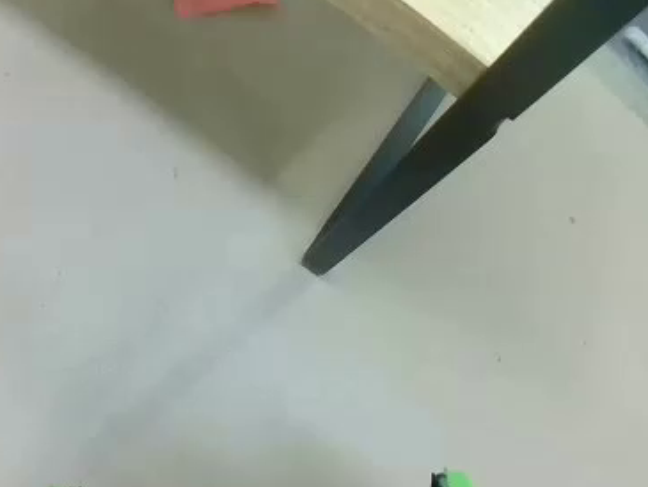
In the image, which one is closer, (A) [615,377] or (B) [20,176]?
(B) [20,176]

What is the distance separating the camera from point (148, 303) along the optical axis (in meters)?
0.247

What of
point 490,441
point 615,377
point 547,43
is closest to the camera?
point 547,43

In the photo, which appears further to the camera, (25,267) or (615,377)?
(615,377)

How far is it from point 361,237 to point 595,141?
183mm

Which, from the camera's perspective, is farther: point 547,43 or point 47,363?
point 47,363

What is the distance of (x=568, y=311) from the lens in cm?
29.9

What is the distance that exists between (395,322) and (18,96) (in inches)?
7.54

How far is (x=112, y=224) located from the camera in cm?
25.1

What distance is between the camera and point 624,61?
1556 mm

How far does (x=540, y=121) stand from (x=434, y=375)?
14.7cm

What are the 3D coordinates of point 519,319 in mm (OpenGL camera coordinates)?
(92, -33, -290)

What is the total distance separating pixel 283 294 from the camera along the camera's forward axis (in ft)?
0.863

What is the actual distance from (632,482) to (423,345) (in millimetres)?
141

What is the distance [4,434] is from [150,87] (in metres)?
0.160

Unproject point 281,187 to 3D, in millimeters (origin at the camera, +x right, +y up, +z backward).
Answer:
(-18, 24, -274)

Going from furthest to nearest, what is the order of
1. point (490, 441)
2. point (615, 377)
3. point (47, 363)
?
point (615, 377) → point (490, 441) → point (47, 363)

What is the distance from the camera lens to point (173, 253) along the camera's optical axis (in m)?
0.255

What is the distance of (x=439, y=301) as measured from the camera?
281 mm

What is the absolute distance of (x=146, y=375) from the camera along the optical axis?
0.788 ft

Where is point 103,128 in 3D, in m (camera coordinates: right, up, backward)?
(-0.093, 0.051, -0.260)

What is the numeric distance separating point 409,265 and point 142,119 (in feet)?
0.433

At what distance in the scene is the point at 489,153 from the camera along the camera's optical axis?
0.308 meters
